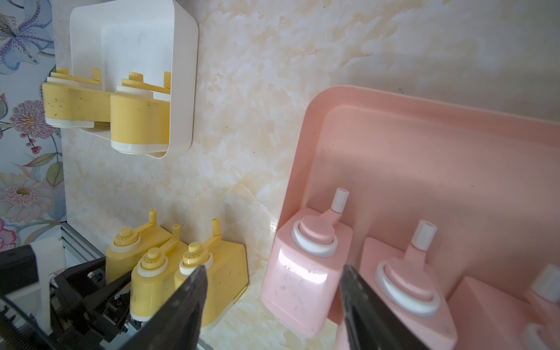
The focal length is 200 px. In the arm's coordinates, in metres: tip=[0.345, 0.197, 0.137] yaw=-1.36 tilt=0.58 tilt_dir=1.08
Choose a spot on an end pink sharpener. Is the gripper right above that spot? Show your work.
End pink sharpener: pixel (312, 241)
Spot straight below the gripper: (307, 235)
Error right in the image ≈ 0.003 m
Error up in the image ≈ -0.004 m
Image right, in the arm's axes = (cos(yaw), sin(yaw)) = (cos(-1.36), sin(-1.36)) = (0.209, -0.978)
Image up, in the arm's axes = (-sin(yaw), cos(yaw)) = (0.978, 0.209)
Move = error right × image right + error up × image up = 0.003 × (0.209, -0.978) + (-0.004) × (0.978, 0.209) = (-0.003, -0.004) m
New position = tip + move = (0.345, 0.197) + (-0.003, -0.004) = (0.342, 0.193) m
Distance to move = √((-0.003)² + (-0.004)²) = 0.005 m
Lined up (within 0.02 m)? 0.005 < 0.02, so yes
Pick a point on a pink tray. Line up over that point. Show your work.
Pink tray: pixel (458, 166)
Spot straight below the gripper: (307, 235)
Error right in the image ≈ 0.099 m
Error up in the image ≈ 0.045 m
Image right, in the arm's axes = (cos(yaw), sin(yaw)) = (cos(-1.36), sin(-1.36)) = (0.209, -0.978)
Image up, in the arm's axes = (-sin(yaw), cos(yaw)) = (0.978, 0.209)
Move = error right × image right + error up × image up = 0.099 × (0.209, -0.978) + 0.045 × (0.978, 0.209) = (0.065, -0.087) m
New position = tip + move = (0.345, 0.197) + (0.065, -0.087) = (0.410, 0.110) m
Distance to move = √(0.065² + (-0.087)²) = 0.109 m
Lined up to begin with (within 0.02 m)? 0.109 ≥ 0.02, so no
